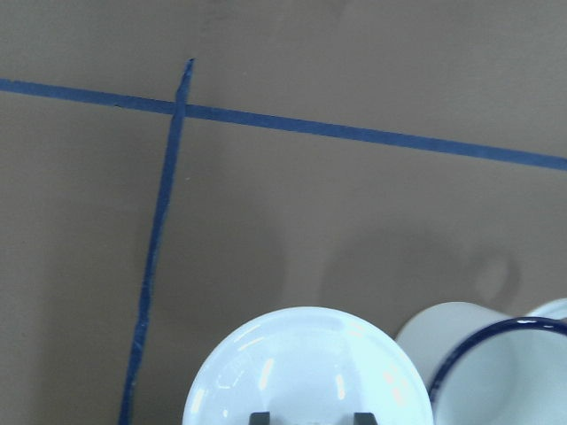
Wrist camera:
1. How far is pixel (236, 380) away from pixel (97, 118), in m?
0.232 m
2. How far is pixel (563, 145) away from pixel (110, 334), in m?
0.367 m
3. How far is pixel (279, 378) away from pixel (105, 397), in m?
0.193 m
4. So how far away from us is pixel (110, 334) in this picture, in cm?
30.5 cm
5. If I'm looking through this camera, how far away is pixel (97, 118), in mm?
311 mm
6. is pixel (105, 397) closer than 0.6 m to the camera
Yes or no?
Yes
